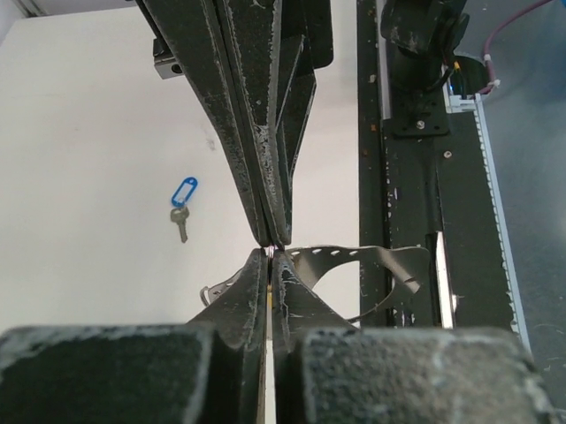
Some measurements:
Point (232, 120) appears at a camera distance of 0.118 meters.
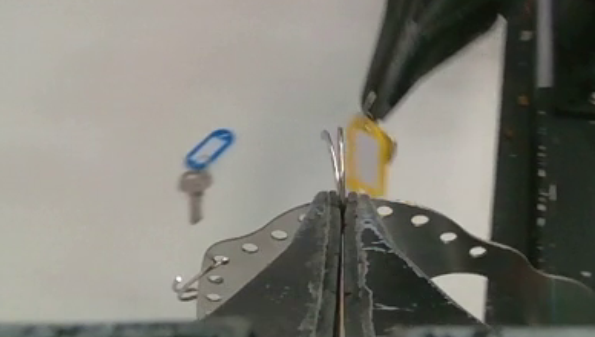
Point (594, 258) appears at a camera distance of 0.449 meters.
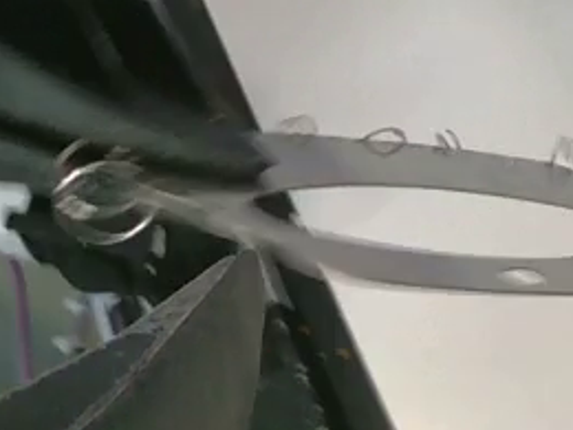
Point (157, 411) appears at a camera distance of 0.099 meters.
